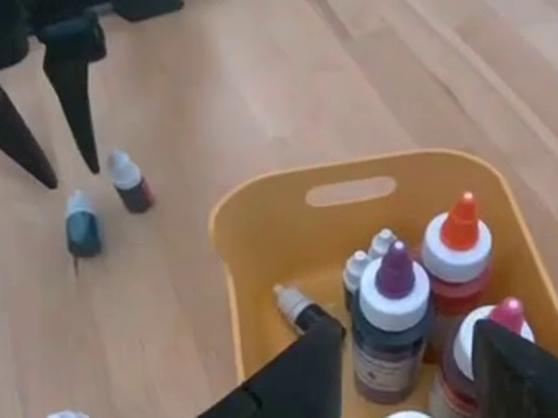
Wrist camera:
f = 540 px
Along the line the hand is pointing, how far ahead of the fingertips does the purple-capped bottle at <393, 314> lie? 3.4 in
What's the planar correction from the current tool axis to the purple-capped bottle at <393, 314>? 0.1 in right and 1.2 in down
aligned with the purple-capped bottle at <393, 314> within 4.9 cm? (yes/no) yes
